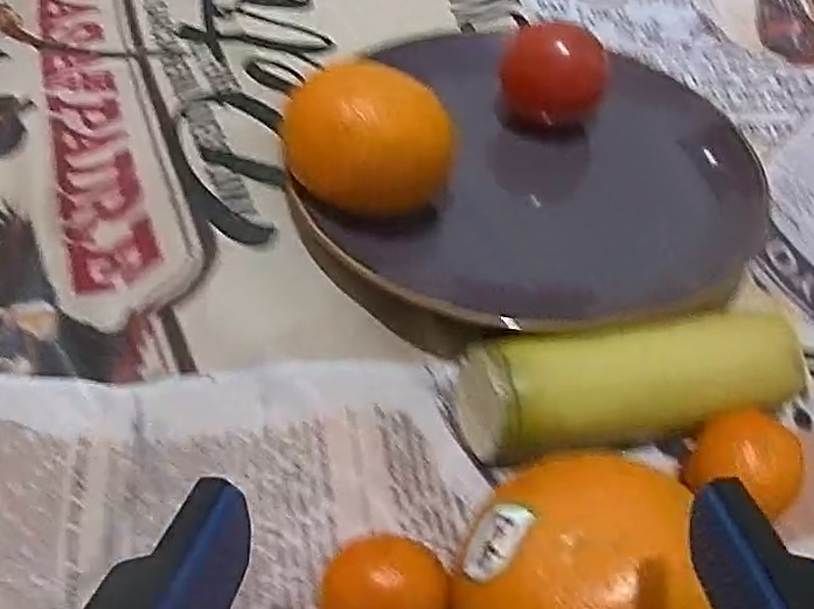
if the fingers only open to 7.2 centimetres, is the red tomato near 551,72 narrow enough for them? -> Yes
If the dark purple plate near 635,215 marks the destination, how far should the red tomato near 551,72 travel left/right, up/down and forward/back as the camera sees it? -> 3.2 centimetres right / 6.1 centimetres down / 0.8 centimetres back
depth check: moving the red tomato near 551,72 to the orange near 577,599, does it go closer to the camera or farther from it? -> Closer
